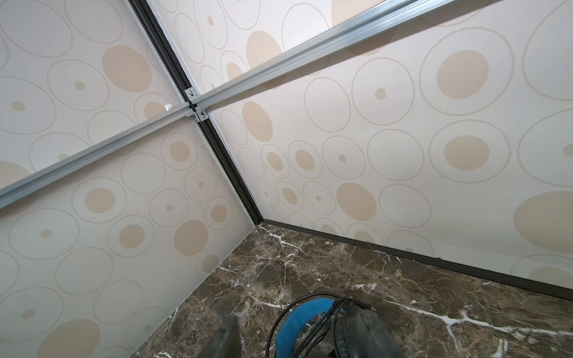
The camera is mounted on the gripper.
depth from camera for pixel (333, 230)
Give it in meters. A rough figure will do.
0.67m
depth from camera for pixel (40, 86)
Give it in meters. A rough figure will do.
0.54m
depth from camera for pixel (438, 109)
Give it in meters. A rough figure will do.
0.35m
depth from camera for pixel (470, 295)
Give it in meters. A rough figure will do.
0.38m
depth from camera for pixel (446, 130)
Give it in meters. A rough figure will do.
0.35m
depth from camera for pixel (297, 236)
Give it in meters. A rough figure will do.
0.70m
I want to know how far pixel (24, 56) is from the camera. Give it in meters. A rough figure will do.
0.52m
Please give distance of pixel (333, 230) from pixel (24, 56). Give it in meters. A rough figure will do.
0.77m
